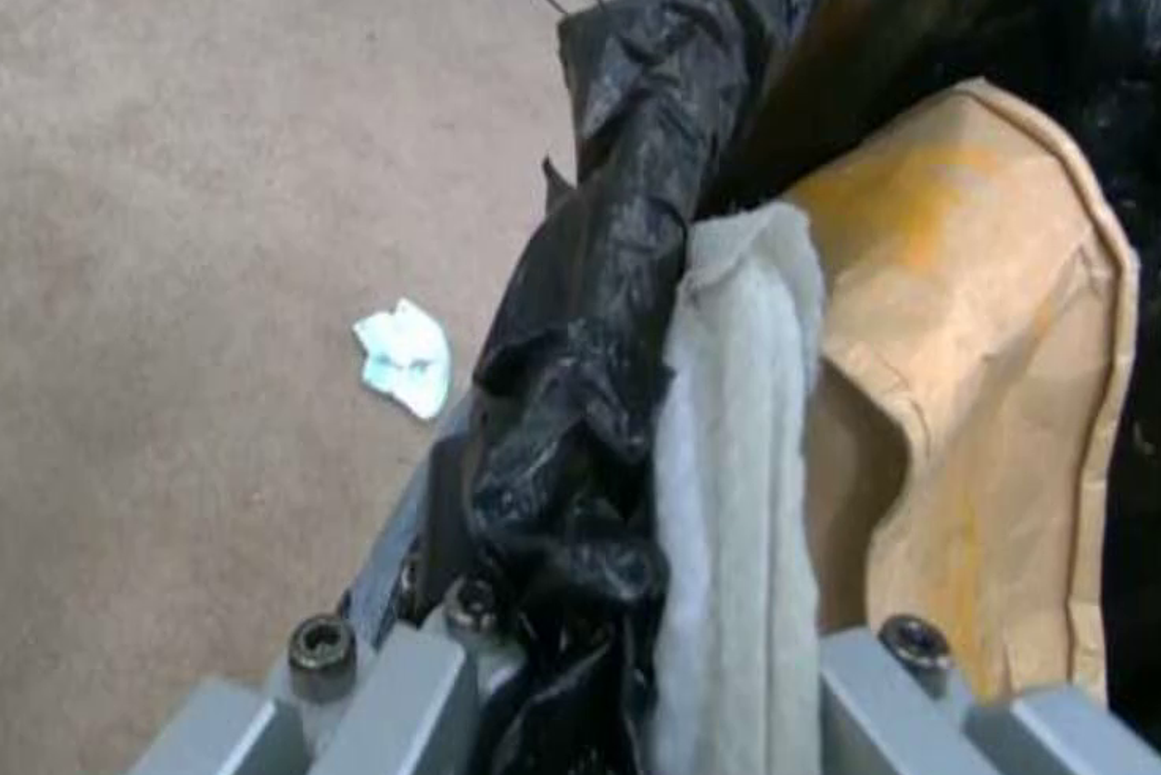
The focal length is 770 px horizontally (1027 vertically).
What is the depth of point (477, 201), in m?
1.078
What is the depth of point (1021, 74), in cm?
15.7
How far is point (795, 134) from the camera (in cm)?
15.4
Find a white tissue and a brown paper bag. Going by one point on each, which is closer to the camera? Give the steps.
White tissue: at (406, 344), depth ≈ 83.5 cm
Brown paper bag: at (974, 250), depth ≈ 13.3 cm
Comparison: 13.3 < 83.5
Answer: brown paper bag
